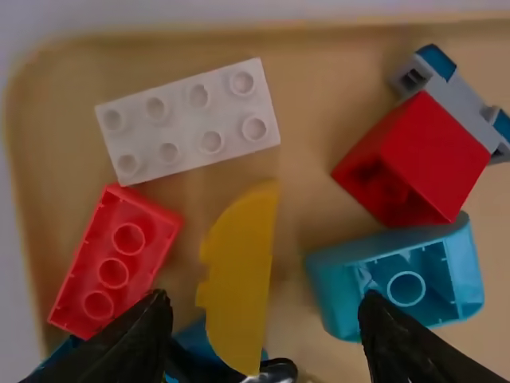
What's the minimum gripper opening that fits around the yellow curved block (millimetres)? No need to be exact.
21
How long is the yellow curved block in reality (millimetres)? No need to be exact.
58
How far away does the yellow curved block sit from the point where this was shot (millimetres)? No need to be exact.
102
